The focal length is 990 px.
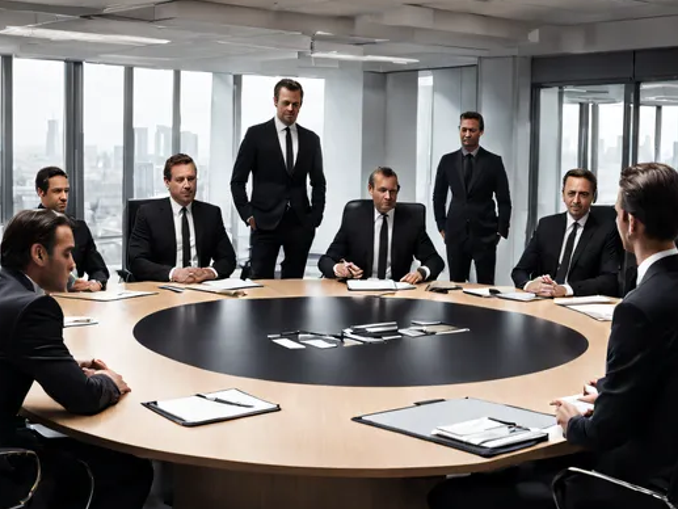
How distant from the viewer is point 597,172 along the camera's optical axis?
36.5 ft

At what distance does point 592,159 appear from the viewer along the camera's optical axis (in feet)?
36.6

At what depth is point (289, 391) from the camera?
3325 millimetres

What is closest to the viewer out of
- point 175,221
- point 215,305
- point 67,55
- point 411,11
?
point 215,305

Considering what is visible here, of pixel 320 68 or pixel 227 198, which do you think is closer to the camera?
pixel 320 68

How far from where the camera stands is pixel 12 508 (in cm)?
295

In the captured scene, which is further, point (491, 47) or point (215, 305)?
point (491, 47)

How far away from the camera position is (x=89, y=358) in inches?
149

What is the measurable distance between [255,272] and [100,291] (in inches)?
72.7

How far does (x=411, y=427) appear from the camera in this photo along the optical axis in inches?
115

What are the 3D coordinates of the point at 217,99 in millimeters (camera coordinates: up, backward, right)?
(2246, -14221, -1763)

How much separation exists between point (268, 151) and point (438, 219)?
7.89 ft

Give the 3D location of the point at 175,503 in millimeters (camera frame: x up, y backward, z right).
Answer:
(-835, -3317, -551)

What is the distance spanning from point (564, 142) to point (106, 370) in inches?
351

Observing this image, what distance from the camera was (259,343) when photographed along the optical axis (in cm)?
416

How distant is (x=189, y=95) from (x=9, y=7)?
5.76m

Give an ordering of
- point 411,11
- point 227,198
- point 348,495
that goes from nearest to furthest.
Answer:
point 348,495 → point 411,11 → point 227,198

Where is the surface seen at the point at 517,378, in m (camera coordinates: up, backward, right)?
(-0.45, -3.57, 0.64)

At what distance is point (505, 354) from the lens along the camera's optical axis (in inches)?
157

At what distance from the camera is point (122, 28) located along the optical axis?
360 inches

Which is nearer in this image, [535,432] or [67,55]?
[535,432]

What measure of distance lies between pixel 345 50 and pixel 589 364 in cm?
618

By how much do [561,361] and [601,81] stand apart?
25.1 ft
